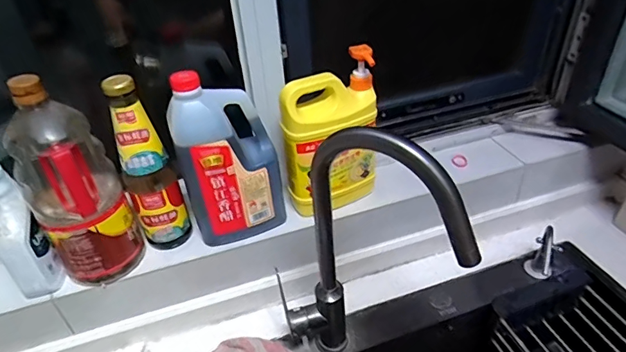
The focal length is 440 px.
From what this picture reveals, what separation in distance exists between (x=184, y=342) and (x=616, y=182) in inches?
32.84

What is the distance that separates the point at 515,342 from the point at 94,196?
680 mm

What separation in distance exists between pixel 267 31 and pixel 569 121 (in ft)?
1.810

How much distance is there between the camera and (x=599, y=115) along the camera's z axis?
28.27 inches

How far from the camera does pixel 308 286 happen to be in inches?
29.84

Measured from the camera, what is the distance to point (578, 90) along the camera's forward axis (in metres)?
0.777

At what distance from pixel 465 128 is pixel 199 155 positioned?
0.527 m

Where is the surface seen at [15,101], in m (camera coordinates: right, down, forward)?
(-0.340, -0.085, 0.505)

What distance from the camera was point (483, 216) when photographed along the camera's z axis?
0.822 m

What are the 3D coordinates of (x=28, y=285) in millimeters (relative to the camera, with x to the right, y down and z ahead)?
(-381, 147, 592)

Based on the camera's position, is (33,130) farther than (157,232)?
No

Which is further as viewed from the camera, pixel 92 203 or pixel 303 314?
pixel 303 314

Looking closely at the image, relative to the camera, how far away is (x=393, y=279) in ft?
2.579

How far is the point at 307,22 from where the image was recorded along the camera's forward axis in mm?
708

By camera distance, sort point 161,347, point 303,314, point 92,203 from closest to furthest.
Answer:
point 92,203 < point 303,314 < point 161,347

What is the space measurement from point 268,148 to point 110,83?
0.224 metres

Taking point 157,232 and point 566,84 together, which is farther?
point 566,84

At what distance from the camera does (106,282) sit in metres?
0.631

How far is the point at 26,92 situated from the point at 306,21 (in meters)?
0.406

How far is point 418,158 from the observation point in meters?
0.404

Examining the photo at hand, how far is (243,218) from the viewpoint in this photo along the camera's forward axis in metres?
0.662

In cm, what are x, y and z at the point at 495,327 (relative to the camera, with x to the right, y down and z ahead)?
(30.2, 25.0, 73.2)

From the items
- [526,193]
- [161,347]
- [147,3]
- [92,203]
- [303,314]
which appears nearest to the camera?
[92,203]
